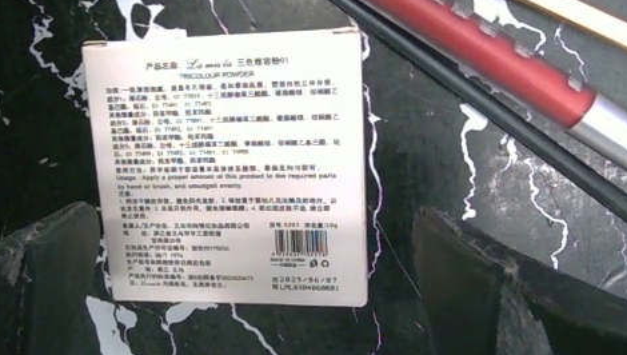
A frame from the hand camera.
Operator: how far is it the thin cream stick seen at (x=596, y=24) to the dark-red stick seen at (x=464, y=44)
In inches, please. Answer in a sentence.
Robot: The estimated distance from the dark-red stick seen at (x=464, y=44) to the thin cream stick seen at (x=596, y=24) is 1.4 in.
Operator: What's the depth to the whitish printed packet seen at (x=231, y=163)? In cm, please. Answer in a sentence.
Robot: The z-distance from the camera to the whitish printed packet seen at (x=231, y=163) is 17.6 cm.
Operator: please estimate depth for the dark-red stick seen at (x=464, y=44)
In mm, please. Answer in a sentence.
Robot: In camera coordinates, the dark-red stick seen at (x=464, y=44) has a depth of 151 mm.
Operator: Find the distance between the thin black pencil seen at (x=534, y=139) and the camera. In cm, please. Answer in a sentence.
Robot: The thin black pencil seen at (x=534, y=139) appears at a camera distance of 16.3 cm.
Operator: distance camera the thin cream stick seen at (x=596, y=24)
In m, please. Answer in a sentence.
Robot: The camera is separated from the thin cream stick seen at (x=596, y=24) by 0.152 m.
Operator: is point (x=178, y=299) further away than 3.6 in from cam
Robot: Yes
